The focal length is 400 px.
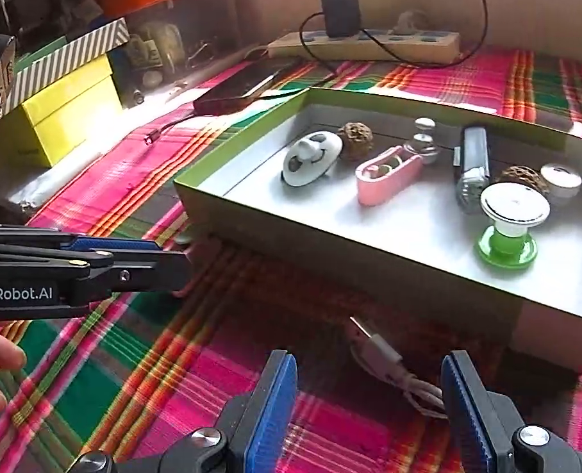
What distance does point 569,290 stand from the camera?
0.155 m

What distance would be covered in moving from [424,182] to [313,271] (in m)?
0.098

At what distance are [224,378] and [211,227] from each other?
0.329 feet

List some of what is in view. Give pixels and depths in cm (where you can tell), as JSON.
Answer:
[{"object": "white cable plug", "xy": [388, 358]}, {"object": "shallow green-sided box", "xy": [368, 249], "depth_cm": 15.9}]

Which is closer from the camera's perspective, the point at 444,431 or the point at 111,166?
the point at 444,431

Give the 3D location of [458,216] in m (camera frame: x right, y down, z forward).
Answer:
(0.094, -0.012, 0.210)

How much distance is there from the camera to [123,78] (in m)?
0.582

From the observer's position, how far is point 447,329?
15.8 cm

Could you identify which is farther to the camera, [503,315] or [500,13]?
[500,13]

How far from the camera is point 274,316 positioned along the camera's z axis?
0.189 metres

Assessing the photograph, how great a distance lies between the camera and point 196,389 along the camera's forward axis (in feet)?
0.551

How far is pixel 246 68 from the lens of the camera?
49.0 cm

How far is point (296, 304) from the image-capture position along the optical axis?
0.192 m

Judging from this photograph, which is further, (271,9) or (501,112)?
(271,9)

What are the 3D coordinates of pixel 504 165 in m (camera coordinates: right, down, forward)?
(0.141, -0.051, 0.236)

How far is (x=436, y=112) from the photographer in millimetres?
250

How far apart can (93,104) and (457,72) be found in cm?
46.7

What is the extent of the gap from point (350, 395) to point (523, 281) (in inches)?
3.98
